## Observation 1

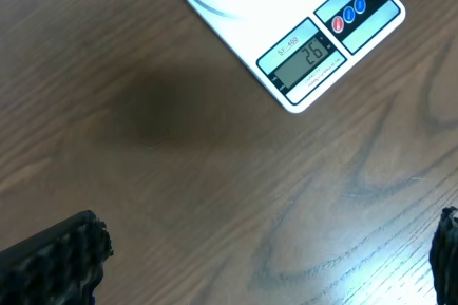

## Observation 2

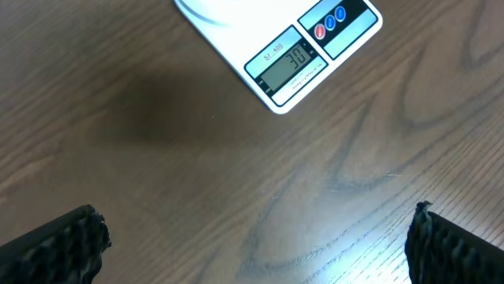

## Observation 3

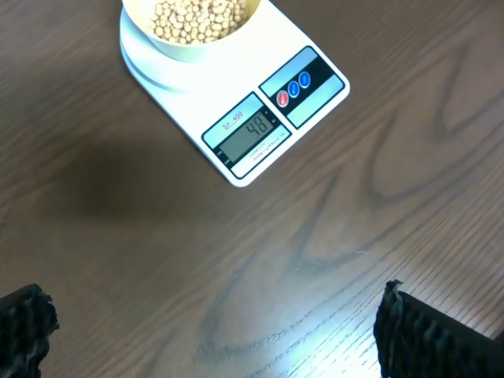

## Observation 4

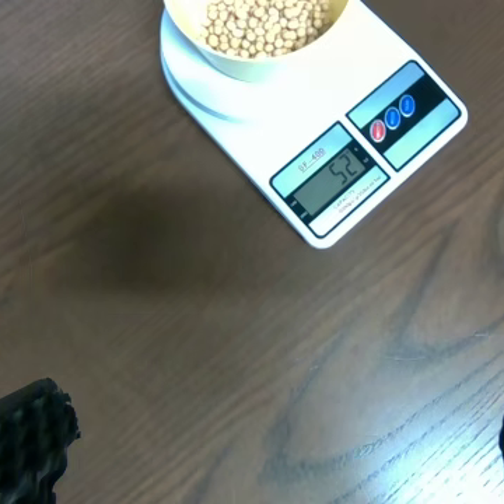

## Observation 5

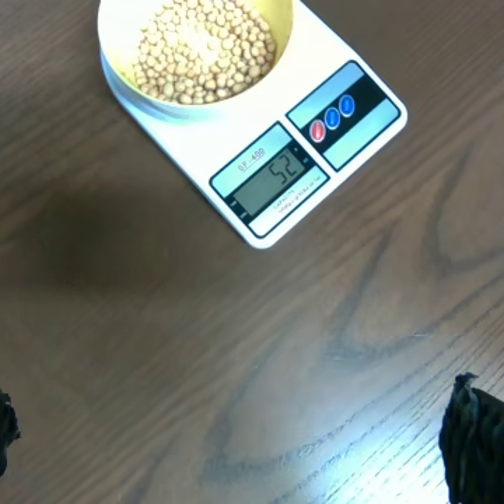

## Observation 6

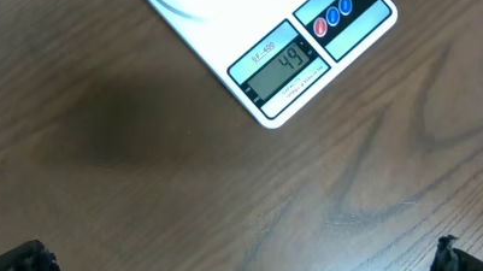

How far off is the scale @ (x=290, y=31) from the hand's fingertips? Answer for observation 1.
25.1 centimeters

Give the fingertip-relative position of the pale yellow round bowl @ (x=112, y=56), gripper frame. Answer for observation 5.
7.9 centimeters to the left / 5.7 centimeters up / 25.7 centimeters forward

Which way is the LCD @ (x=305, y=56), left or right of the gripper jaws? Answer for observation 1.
right

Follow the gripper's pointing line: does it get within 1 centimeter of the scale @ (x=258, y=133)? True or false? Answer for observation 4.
false

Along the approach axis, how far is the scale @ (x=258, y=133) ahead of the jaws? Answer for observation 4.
25.4 centimeters

